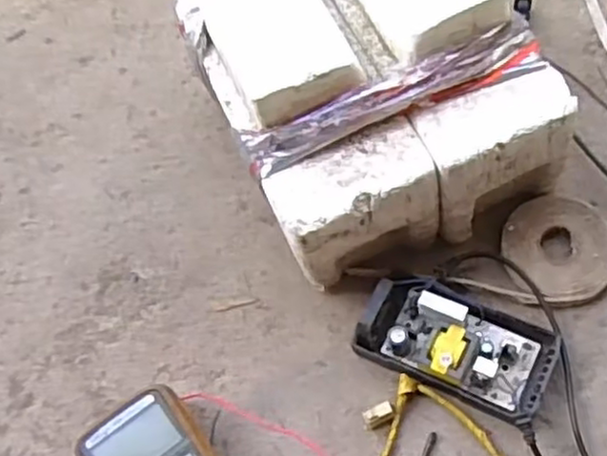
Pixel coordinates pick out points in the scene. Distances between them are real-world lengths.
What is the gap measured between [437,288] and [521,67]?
7.97 inches

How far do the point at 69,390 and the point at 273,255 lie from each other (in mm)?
220

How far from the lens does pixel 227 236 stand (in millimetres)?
710

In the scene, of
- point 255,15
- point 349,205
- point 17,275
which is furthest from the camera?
point 17,275

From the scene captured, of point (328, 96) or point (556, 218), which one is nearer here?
point (328, 96)

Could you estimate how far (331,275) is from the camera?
61.3 cm

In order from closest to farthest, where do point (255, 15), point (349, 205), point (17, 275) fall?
point (349, 205), point (255, 15), point (17, 275)

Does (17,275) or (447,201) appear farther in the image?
(17,275)

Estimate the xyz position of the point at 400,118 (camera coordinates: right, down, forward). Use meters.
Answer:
(0.082, -0.089, 0.580)

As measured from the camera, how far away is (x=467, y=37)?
0.569 meters

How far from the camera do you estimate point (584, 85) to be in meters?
0.737

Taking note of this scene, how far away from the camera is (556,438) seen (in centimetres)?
56.9

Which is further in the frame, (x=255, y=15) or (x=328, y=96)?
(x=255, y=15)

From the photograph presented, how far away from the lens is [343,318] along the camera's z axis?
65.0cm

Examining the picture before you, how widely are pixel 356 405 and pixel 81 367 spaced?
0.256 m

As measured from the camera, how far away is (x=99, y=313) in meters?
0.693

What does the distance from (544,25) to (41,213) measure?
57.5cm

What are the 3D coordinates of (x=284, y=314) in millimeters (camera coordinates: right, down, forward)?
(-16, 82, 662)

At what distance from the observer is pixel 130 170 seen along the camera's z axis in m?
0.767

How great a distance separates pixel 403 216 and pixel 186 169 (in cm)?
27.2

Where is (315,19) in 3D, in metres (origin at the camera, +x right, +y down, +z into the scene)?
(0.013, -0.170, 0.595)

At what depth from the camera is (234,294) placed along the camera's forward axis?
681 mm

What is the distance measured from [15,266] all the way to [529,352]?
502 mm
